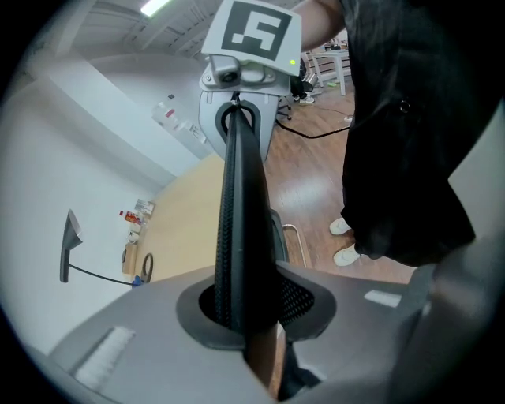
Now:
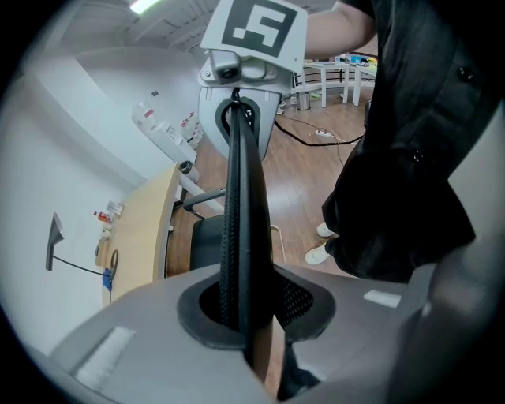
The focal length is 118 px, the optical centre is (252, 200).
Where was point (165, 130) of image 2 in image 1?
[188, 129]
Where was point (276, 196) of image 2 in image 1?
[319, 184]
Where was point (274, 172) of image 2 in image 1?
[311, 160]
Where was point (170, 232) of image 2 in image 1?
hidden
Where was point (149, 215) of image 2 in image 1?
[200, 203]
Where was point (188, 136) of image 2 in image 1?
hidden
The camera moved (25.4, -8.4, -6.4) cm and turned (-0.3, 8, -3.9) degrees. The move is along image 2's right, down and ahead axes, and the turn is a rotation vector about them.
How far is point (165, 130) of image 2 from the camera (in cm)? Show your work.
In image 1: (188, 129)
Lens distortion: too large to triangulate
Estimated depth ≈ 139.9 cm
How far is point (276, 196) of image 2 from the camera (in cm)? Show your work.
In image 1: (319, 184)
Lens distortion: too large to triangulate
Estimated depth ≈ 118.2 cm
